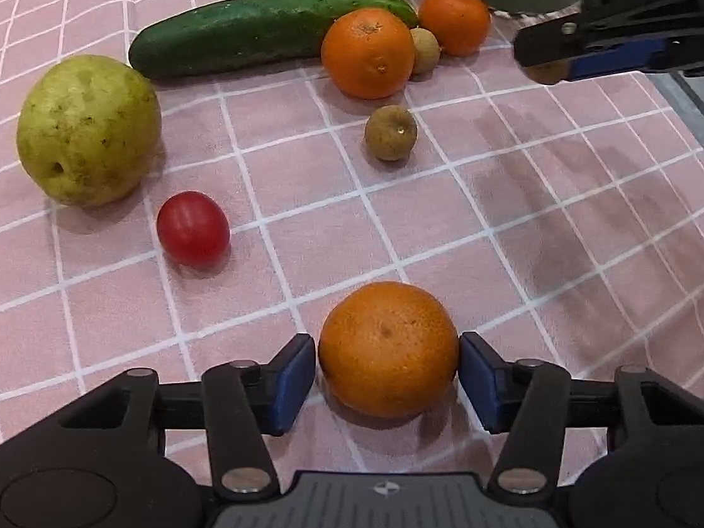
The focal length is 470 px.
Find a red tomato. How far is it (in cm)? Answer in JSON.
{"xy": [192, 229], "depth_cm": 16.6}
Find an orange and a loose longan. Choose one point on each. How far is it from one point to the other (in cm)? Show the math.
Orange: pixel (389, 348), depth ≈ 13.4 cm
Loose longan: pixel (390, 133), depth ≈ 20.8 cm
Offset in the image plane ≈ 7.8 cm
Depth offset = 20.8 - 13.4 = 7.4 cm
Distance = √(offset in the image plane² + depth offset²) = √(7.8² + 7.4²) = 10.8 cm
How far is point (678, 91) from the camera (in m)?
1.04
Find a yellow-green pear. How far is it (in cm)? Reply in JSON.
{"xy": [88, 130], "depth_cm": 14.4}
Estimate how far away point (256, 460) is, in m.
0.07
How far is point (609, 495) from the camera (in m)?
0.05
